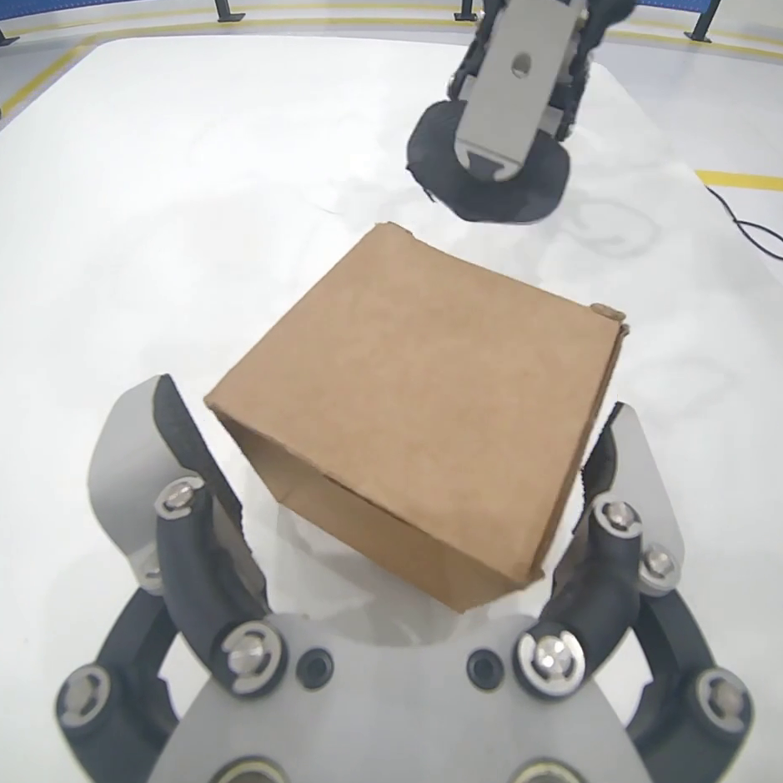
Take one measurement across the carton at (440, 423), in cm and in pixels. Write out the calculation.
Actual size: about 8.1 cm
Endpoints: (251, 349), (575, 476)
Size in pixels = sqrt((575 - 251)^2 + (476 - 349)^2) = 348 px
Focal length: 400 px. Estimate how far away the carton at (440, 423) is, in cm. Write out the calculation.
Distance from the camera = focal length * actual size / size in pixels = 400 * 8.1 / 348 = 9.3 cm
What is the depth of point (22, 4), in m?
2.084
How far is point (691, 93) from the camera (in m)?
1.850
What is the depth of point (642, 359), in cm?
21.2
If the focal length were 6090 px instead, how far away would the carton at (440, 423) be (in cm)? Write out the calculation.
Distance from the camera = focal length * actual size / size in pixels = 6090 * 8.1 / 348 = 141.8 cm
